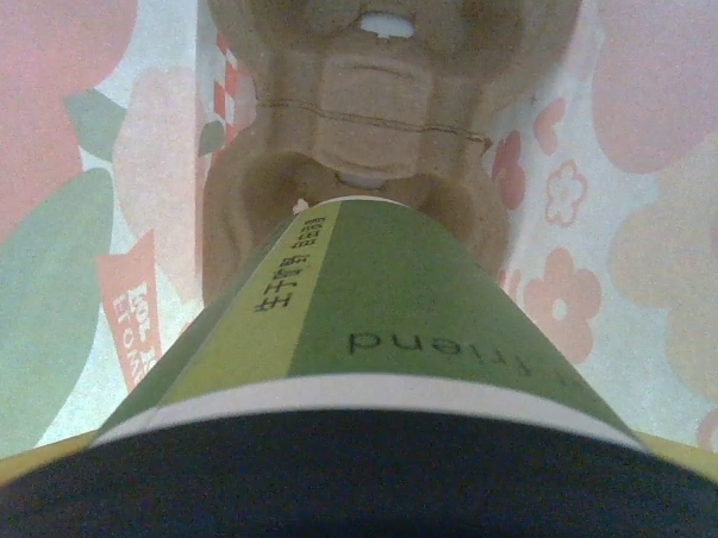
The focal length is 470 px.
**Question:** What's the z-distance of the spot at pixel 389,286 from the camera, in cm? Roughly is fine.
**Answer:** 8 cm, roughly.

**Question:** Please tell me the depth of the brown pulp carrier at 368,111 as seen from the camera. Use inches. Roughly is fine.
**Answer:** Close to 6 in.

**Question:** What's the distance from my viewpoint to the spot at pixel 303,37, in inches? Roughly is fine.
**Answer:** The camera is 6 in from the spot at pixel 303,37.

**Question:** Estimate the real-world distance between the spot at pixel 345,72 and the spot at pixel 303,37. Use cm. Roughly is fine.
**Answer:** roughly 2 cm

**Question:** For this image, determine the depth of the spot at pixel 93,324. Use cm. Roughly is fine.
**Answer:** The spot at pixel 93,324 sits about 18 cm away.

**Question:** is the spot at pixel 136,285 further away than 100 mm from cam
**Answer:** Yep

